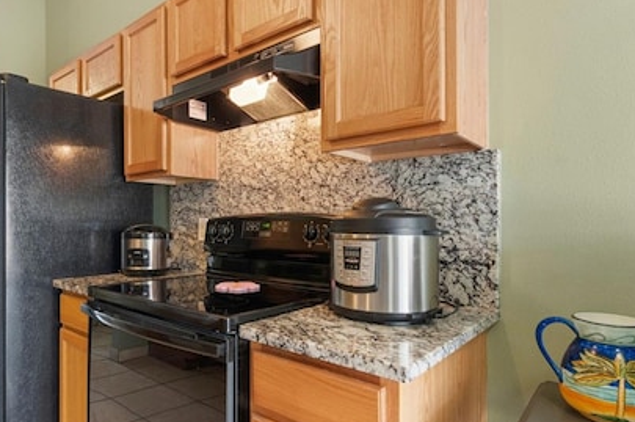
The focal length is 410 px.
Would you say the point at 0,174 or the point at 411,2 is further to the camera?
the point at 0,174

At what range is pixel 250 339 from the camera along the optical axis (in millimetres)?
1030

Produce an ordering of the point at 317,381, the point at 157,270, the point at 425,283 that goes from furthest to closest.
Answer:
the point at 157,270 → the point at 425,283 → the point at 317,381

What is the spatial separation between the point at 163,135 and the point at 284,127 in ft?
1.85

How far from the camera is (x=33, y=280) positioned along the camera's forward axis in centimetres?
170

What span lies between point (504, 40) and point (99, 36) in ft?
8.74

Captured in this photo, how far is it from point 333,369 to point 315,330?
0.12 meters

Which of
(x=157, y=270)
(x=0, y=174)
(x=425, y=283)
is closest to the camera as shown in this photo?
(x=425, y=283)

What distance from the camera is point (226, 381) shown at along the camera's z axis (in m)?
1.04

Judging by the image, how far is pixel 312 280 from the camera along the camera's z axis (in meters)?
1.54

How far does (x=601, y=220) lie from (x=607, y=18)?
0.52 meters

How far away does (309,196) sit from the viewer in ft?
5.71

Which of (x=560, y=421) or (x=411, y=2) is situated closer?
(x=560, y=421)

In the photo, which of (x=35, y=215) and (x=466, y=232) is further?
(x=35, y=215)

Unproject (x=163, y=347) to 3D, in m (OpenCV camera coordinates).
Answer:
(-0.47, 0.41, 1.18)

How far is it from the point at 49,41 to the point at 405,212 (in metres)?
3.78

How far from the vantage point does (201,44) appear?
5.53 ft

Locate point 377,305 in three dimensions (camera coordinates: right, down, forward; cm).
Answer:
(14, 24, 108)

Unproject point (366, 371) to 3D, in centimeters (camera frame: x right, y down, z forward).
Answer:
(9, 32, 85)

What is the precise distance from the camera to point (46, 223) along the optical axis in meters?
1.76

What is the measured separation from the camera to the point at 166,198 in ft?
7.67

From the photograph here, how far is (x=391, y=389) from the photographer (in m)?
0.85

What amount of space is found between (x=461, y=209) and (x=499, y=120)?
0.93 feet
